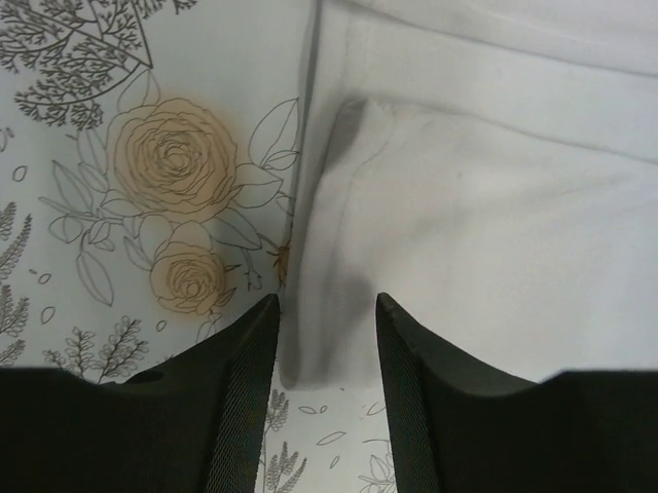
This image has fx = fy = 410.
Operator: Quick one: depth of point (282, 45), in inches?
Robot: 5.1
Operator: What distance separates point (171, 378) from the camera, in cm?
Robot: 7.3
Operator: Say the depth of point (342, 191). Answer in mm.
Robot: 146
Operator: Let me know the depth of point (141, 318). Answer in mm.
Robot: 144
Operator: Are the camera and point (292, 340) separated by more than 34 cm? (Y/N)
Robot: N
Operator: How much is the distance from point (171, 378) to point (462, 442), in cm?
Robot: 5.0
